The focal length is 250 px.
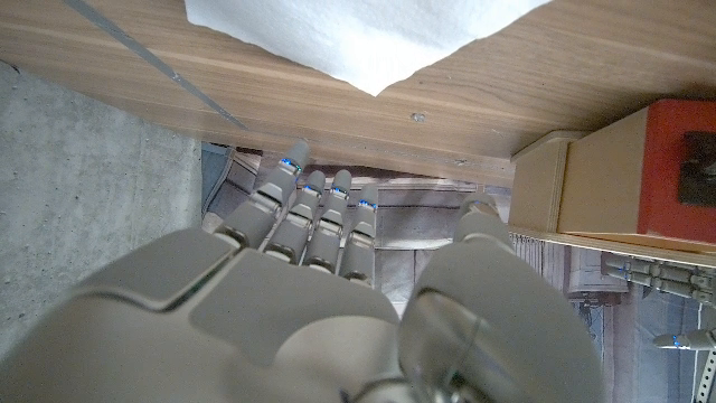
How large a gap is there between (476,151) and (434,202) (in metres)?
0.370

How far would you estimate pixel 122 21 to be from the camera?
17.7 centimetres

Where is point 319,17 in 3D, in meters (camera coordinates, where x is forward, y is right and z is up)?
(0.142, -0.019, 0.101)

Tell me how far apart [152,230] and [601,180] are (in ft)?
2.577

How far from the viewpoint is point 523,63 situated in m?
0.160

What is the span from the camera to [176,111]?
0.406 m

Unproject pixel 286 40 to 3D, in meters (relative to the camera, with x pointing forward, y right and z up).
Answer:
(0.168, -0.045, 0.104)

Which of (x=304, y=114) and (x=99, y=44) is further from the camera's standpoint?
(x=304, y=114)

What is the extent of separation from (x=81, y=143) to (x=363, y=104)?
0.464m

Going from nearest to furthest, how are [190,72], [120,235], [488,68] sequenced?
1. [488,68]
2. [190,72]
3. [120,235]

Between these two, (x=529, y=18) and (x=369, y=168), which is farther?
(x=369, y=168)

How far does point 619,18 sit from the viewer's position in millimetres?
117

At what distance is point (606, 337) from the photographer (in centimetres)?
81.0

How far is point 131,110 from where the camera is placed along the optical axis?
0.444 meters

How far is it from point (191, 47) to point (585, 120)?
0.348 metres

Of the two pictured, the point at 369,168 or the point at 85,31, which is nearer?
the point at 85,31

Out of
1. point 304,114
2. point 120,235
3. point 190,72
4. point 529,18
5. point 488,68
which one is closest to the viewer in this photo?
point 529,18

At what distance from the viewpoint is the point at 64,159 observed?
374 millimetres

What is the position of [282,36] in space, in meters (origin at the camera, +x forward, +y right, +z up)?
(0.164, -0.047, 0.104)

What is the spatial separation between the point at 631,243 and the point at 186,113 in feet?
2.007

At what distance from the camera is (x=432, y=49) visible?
0.510ft

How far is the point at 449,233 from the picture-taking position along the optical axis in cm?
75.2

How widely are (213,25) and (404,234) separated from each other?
659 millimetres
